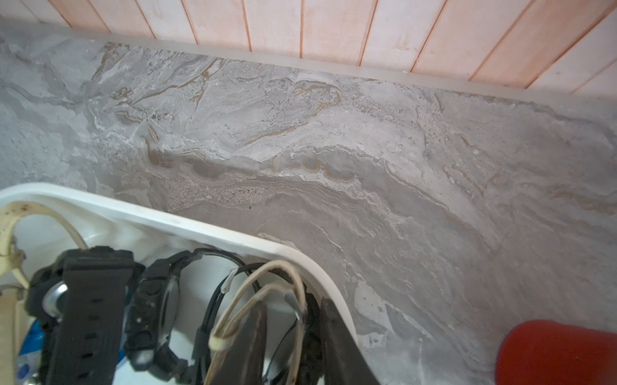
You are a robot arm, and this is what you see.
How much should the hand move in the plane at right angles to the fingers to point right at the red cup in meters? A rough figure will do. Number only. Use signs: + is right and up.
0.16, -0.06
